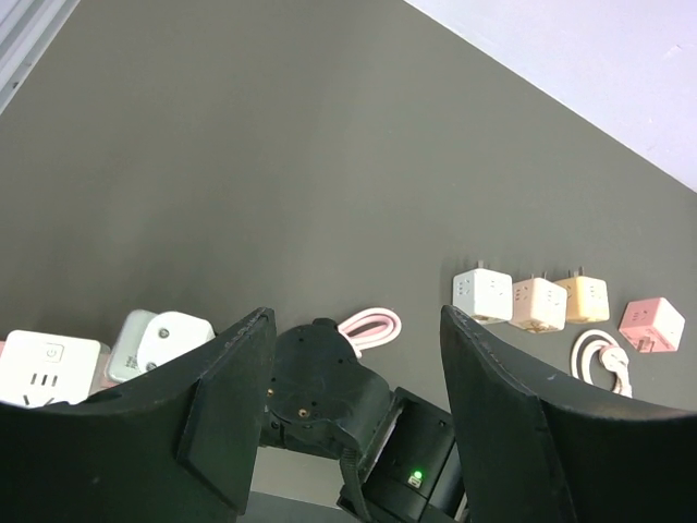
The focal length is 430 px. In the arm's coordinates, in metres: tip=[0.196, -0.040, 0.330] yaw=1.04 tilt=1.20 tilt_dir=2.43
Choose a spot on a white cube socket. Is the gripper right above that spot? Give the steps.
White cube socket: pixel (482, 291)
Going straight down, the gripper lands at: (226, 363)
Offset right in the picture ≈ 0.288 m
Offset up in the picture ≈ 0.089 m
Picture right, in the arm's axes = (cos(yaw), sin(yaw)) = (cos(1.04), sin(1.04)) = (0.506, 0.862)
Picture up, in the arm's axes = (-sin(yaw), cos(yaw)) = (-0.862, 0.506)
Move = offset right * picture right + offset up * picture up = 0.288 * (0.506, 0.862) + 0.089 * (-0.862, 0.506) = (0.069, 0.293) m
New position = tip + move = (0.196, -0.040) + (0.069, 0.293) = (0.265, 0.253) m
Distance to move = sqrt(0.069^2 + 0.293^2) = 0.301 m
Lined up (within 0.02 m)? 0.301 >= 0.02, so no
